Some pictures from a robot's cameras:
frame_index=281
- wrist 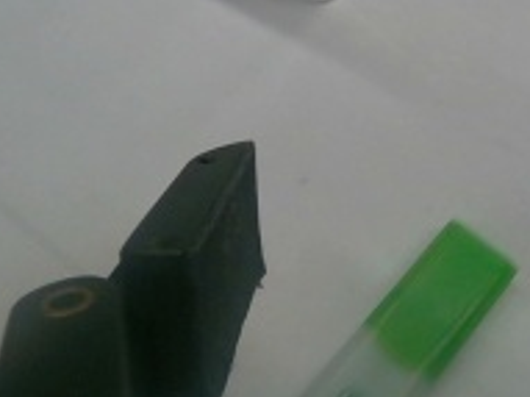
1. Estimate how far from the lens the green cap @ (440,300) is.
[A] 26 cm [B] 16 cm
B
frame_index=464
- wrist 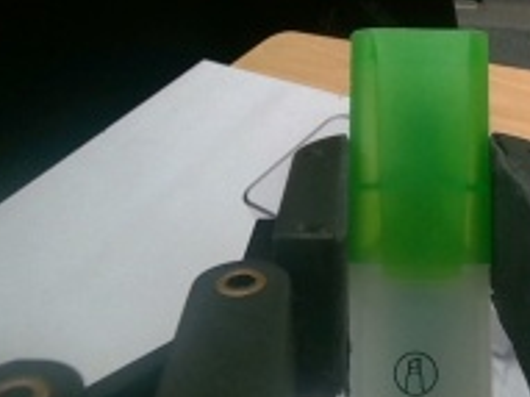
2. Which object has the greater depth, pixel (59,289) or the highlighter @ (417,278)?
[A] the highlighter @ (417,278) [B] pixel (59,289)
B
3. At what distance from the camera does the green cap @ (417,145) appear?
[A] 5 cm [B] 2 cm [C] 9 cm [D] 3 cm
C
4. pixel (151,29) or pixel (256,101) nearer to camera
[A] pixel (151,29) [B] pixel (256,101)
B
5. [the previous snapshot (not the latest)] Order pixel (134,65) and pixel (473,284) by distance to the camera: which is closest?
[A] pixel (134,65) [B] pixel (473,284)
B
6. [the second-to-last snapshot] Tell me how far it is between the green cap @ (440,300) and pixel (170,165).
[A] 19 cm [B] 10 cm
B
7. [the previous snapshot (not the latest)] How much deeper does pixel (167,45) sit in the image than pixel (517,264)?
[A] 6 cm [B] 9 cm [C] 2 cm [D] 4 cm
A
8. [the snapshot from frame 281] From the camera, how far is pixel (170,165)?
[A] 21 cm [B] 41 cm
A
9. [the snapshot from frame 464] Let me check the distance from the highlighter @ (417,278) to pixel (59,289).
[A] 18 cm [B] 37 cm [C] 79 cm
B
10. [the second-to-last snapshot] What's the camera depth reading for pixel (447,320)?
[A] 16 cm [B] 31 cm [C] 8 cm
A
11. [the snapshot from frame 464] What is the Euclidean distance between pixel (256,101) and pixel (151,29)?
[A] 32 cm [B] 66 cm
B
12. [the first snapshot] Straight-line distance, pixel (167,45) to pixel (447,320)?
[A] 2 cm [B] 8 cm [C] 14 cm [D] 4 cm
C
